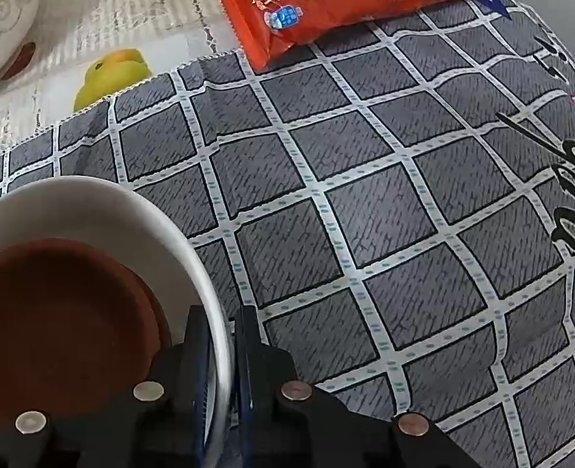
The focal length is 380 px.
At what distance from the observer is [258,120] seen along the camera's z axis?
0.584 ft

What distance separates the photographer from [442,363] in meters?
0.12

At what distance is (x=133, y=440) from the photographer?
0.06 metres

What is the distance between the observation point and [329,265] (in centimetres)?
14.7

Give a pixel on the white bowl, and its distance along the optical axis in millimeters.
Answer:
[66,202], 112 millimeters

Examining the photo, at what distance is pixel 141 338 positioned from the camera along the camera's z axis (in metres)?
0.11

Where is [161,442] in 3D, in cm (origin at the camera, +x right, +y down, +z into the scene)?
(-2.3, 4.2, 6.5)

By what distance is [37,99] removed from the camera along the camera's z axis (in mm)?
201

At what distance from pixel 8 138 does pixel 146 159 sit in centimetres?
11.6

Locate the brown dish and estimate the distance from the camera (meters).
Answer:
(54, 331), 0.106 meters

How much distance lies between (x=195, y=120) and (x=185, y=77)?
3.4 centimetres

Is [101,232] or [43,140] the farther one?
[43,140]

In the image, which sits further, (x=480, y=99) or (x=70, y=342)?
(x=480, y=99)

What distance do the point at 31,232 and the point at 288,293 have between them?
3.97 inches

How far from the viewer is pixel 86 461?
52 millimetres

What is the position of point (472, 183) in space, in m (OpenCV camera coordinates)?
(0.082, -0.021, 0.151)

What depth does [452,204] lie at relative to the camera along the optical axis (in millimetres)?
149

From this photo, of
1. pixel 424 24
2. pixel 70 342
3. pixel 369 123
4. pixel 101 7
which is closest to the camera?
pixel 70 342

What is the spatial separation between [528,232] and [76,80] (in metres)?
0.26
